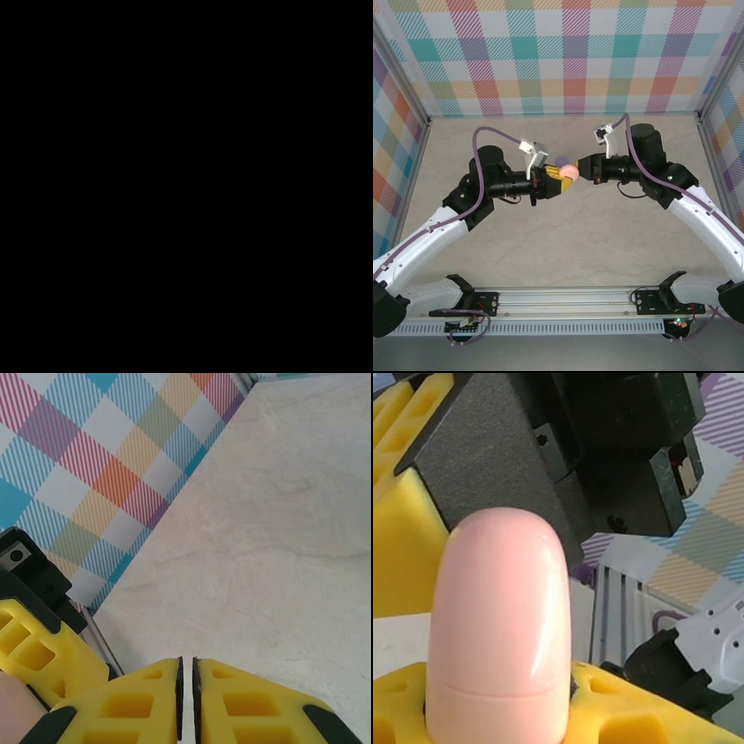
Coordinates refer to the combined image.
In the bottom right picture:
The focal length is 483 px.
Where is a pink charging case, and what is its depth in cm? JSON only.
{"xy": [499, 624], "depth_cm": 6.1}
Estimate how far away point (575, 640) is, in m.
0.621
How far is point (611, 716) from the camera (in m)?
0.067
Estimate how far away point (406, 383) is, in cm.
13.3
